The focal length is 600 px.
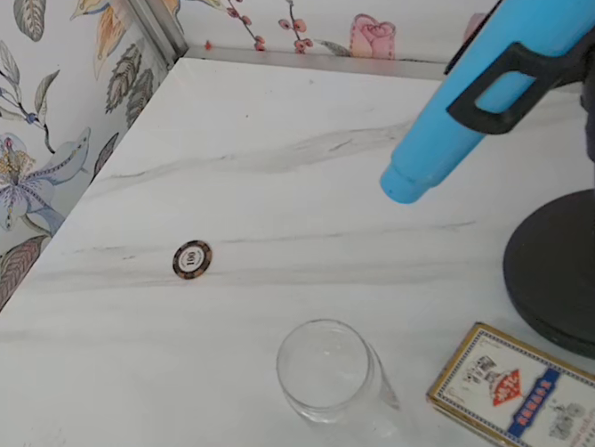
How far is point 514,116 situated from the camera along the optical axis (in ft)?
1.120

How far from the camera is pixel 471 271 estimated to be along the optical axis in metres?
0.502

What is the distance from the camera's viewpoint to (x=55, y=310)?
0.605m

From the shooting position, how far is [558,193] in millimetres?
518

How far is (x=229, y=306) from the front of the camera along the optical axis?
1.785 feet

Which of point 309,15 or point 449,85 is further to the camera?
point 309,15

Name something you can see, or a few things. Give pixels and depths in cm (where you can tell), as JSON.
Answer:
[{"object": "card box", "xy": [534, 410], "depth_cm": 42.2}, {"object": "empty glass", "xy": [340, 396]}]

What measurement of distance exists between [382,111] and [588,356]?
25.6 cm

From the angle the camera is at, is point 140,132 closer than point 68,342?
No

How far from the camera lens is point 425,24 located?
620 mm

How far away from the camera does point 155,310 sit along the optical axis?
564 mm

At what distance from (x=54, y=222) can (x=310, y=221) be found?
36.7 centimetres

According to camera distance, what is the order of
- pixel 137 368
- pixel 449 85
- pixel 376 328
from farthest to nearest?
pixel 137 368
pixel 376 328
pixel 449 85

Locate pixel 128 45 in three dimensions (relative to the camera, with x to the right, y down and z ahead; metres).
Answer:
(-0.220, -0.224, 0.776)

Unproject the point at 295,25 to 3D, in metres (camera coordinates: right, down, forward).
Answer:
(-0.007, -0.203, 0.694)

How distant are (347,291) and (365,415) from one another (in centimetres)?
16.4

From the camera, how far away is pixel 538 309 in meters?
0.459

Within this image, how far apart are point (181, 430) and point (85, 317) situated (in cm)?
16.7
